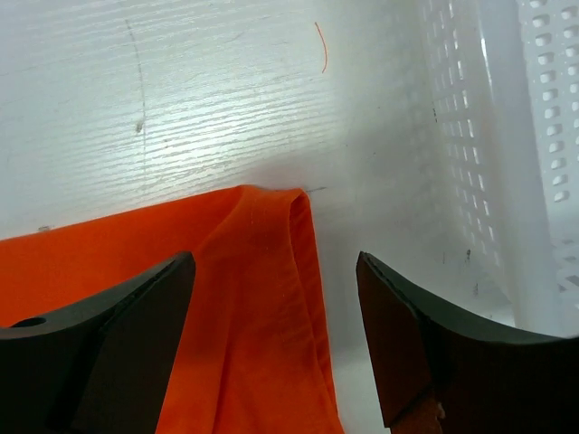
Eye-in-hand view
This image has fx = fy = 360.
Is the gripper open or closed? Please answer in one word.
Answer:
Open
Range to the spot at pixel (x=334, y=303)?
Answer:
8.1 in.
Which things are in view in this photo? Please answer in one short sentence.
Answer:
A piece of red-orange fabric, a white perforated plastic container and two dark gripper fingers are in view on a pale surface.
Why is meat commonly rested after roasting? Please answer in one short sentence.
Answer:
Resting allows the meat to retain more of its juices when it is carved.
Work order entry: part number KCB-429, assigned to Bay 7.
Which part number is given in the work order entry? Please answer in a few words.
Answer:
Part number KCB-429
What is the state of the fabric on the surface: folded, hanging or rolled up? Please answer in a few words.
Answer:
Folded, lying on the surface
